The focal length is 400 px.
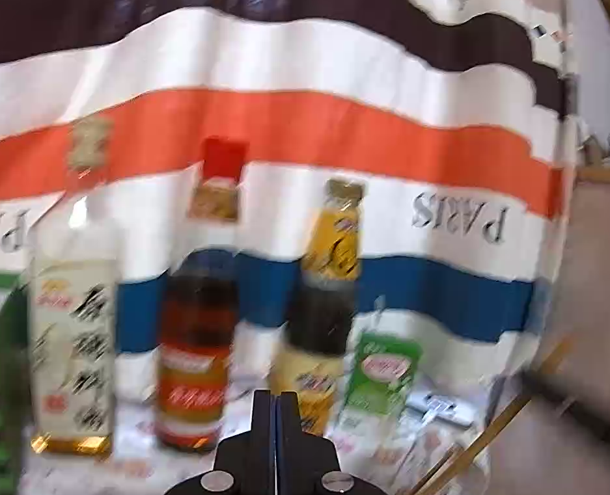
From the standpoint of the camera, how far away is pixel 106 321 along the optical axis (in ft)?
0.79

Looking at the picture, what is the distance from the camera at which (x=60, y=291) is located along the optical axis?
22.3 centimetres

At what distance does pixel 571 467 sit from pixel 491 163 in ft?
1.15

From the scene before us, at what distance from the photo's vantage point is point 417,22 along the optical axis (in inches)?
13.79

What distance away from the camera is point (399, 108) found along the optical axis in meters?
0.36

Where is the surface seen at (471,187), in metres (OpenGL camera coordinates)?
(0.159, 0.061, -0.358)

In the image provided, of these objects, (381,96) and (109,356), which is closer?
(109,356)

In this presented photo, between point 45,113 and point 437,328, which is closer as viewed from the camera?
point 45,113

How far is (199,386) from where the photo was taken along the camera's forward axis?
0.924 feet

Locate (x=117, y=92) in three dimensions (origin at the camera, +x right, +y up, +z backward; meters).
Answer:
(-0.141, 0.126, -0.271)

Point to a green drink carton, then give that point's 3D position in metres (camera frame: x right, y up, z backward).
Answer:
[379,378], at (0.076, -0.129, -0.379)

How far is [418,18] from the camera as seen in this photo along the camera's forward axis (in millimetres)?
350

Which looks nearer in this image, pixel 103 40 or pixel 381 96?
pixel 103 40

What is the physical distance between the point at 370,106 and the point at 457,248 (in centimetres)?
15.7

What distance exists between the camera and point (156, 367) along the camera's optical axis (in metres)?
0.30

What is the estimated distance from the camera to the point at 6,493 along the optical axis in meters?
0.17

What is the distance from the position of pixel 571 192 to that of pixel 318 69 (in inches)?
12.52

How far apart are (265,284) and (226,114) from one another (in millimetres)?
146
